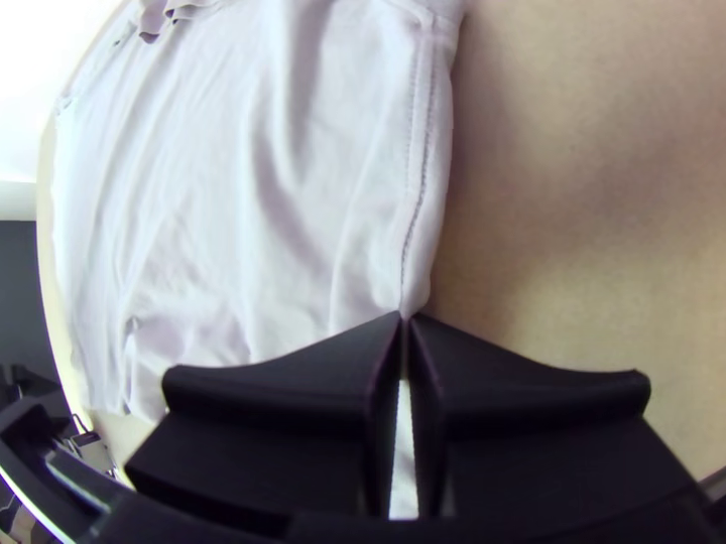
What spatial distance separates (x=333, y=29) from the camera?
0.14 metres

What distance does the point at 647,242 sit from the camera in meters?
0.09

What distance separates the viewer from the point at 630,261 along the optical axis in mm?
98

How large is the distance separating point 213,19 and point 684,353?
325 mm

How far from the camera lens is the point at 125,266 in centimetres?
22.7

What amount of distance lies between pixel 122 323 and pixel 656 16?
0.38 metres

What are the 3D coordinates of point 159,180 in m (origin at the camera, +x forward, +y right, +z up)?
(0.209, -0.146, 0.059)

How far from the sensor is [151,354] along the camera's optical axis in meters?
0.21

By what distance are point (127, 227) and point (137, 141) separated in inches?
2.72

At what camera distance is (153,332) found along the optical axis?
0.677 feet

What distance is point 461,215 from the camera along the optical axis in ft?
0.41

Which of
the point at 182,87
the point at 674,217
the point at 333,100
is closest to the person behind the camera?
the point at 674,217

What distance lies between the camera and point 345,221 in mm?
145

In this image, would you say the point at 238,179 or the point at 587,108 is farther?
the point at 238,179

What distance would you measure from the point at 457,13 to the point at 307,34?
7.8 centimetres

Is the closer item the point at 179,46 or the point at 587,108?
the point at 587,108

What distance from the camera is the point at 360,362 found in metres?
0.06

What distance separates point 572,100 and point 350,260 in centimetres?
10.6

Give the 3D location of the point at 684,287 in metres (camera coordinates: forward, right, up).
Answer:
(0.088, 0.119, -0.011)

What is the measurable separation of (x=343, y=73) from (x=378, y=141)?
0.04m

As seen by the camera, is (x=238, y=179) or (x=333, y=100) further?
(x=238, y=179)

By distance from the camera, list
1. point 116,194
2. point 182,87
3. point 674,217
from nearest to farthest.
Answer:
1. point 674,217
2. point 182,87
3. point 116,194

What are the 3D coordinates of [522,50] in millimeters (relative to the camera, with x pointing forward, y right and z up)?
(105, 61, 86)
